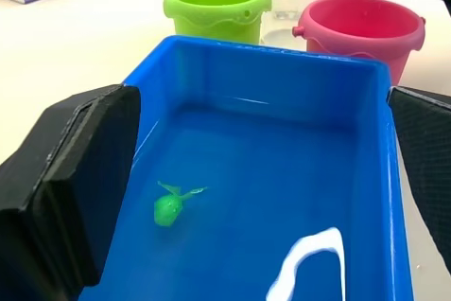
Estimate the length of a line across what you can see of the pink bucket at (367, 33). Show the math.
True size ≈ 10.2 cm
Opposite edges: (306, 9), (410, 50)
Apparent size = √((410 − 306)² + (50 − 9)²) = 112 px
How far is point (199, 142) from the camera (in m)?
0.325
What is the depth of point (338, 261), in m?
0.226
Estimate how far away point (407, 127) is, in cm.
9.0
